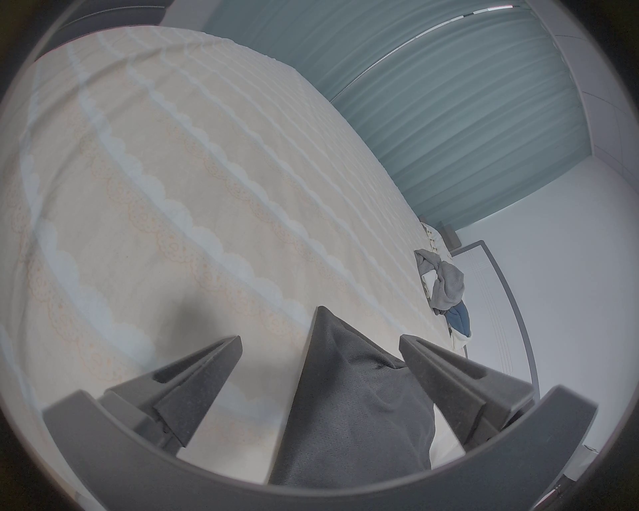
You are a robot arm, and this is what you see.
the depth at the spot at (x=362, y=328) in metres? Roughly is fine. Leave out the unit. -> 0.19
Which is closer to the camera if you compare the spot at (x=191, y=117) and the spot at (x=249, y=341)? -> spot at (x=249, y=341)
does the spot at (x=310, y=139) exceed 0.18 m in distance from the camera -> yep
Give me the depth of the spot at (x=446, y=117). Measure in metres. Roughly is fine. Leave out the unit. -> 0.89
